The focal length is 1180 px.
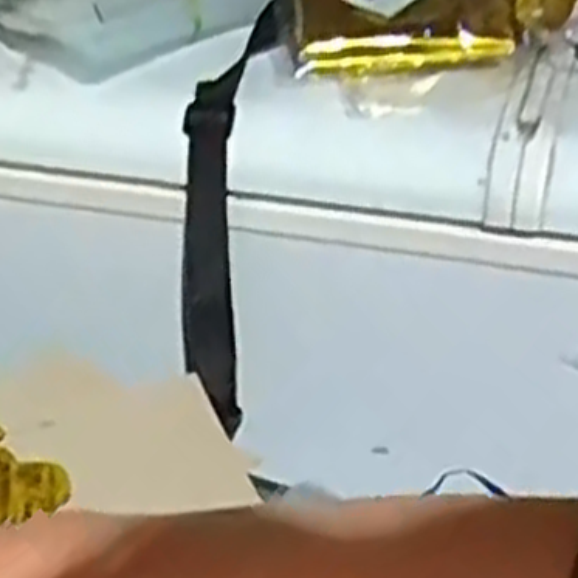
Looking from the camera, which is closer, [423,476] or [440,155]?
[440,155]

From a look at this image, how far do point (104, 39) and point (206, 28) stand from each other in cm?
6.6

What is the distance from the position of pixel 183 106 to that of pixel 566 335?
264mm

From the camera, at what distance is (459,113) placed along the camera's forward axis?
2.256 feet

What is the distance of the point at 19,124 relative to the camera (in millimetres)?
739

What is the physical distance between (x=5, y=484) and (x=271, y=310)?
0.701ft

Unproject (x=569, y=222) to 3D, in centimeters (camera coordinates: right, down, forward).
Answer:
(15.5, -3.7, 65.2)

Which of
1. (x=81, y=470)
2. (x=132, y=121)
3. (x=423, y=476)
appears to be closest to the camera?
(x=81, y=470)

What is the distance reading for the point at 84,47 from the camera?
771 millimetres

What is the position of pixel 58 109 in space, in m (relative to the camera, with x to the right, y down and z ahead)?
(-0.141, -0.109, 0.728)

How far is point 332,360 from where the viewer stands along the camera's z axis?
75.7cm

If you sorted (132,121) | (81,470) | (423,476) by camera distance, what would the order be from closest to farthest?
(81,470), (132,121), (423,476)

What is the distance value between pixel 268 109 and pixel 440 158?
0.346 ft

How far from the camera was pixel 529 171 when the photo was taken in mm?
657

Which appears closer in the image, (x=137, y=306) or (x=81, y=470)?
(x=81, y=470)

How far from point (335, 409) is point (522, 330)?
0.466 feet

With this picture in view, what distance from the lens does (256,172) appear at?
0.695 metres

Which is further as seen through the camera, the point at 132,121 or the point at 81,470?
the point at 132,121

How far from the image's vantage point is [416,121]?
2.269 ft

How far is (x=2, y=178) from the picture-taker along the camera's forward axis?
2.499 ft

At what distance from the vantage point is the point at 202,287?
74.3cm

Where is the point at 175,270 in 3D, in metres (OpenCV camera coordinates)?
(-0.071, -0.011, 0.744)

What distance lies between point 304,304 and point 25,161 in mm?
197
